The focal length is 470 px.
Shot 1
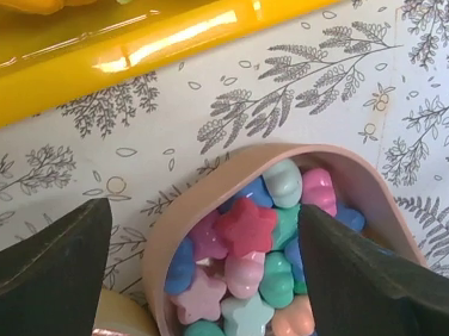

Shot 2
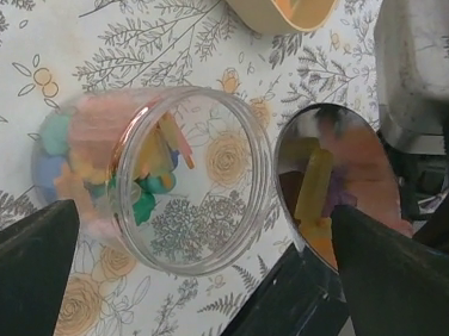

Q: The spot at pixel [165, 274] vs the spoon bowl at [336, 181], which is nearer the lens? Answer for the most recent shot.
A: the spoon bowl at [336, 181]
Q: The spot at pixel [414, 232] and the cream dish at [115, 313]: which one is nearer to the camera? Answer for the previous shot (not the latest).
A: the cream dish at [115, 313]
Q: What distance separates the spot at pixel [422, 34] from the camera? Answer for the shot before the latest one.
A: 23 cm
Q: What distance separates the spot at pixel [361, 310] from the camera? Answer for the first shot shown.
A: 9 cm
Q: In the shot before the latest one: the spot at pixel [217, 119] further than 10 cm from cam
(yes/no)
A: yes
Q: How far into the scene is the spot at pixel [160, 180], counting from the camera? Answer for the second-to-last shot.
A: 20 cm
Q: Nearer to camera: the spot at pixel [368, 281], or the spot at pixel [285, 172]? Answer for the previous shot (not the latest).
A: the spot at pixel [368, 281]
